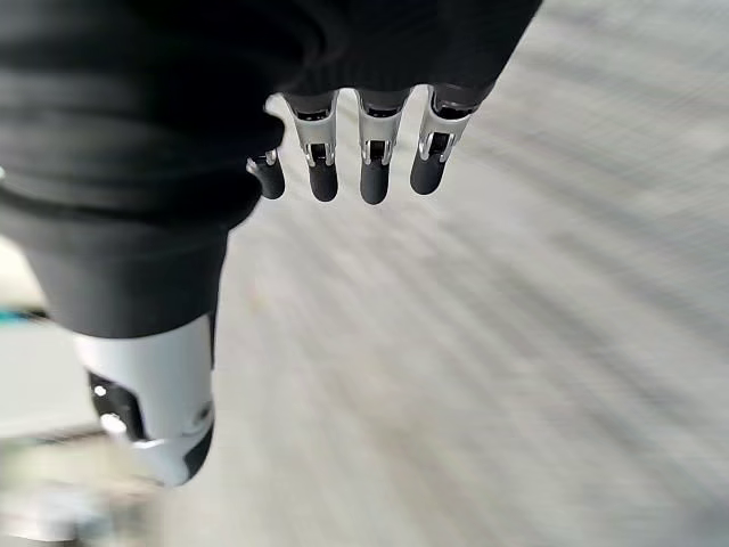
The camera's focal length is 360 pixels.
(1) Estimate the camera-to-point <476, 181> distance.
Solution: Approx. 65.5 cm.
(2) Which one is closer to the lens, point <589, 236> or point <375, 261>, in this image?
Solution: Point <589, 236>.
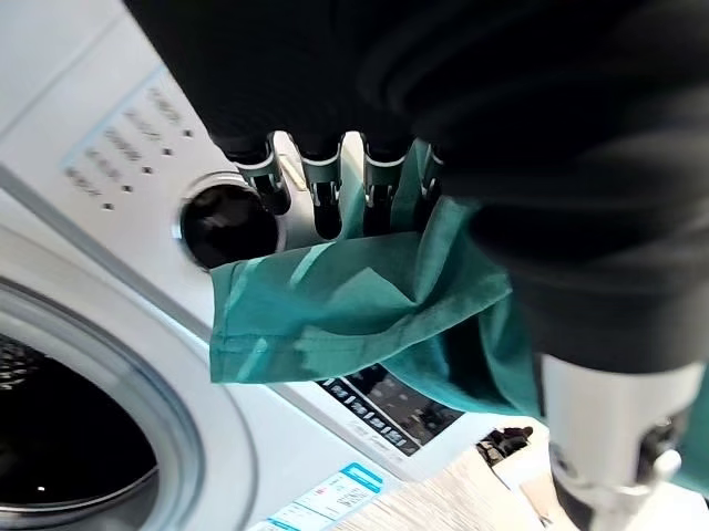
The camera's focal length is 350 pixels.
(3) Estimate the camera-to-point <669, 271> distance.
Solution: Approx. 5.4 cm.
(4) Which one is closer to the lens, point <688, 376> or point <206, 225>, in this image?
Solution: Point <688, 376>.
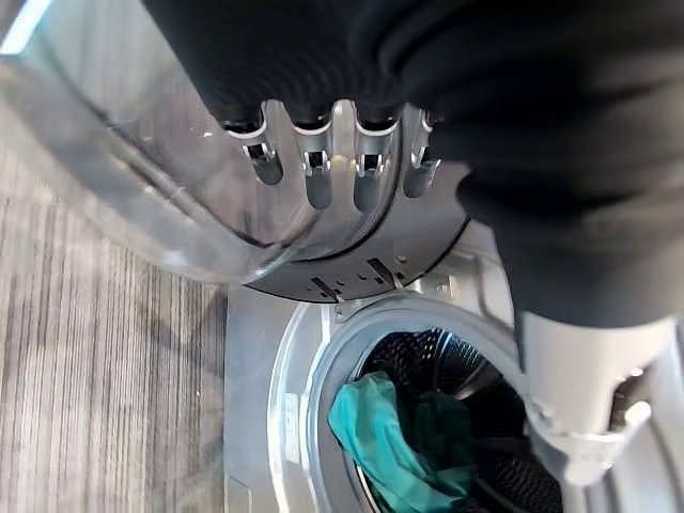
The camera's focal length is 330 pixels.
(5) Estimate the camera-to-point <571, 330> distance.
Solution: Approx. 6.4 cm.
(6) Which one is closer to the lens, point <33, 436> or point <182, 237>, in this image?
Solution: Point <182, 237>.
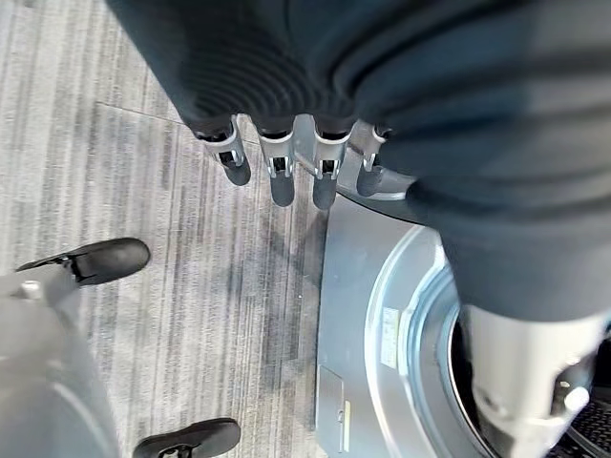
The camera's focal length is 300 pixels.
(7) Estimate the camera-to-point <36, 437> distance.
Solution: Approx. 12.7 cm.
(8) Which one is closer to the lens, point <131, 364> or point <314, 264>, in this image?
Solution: Point <131, 364>.
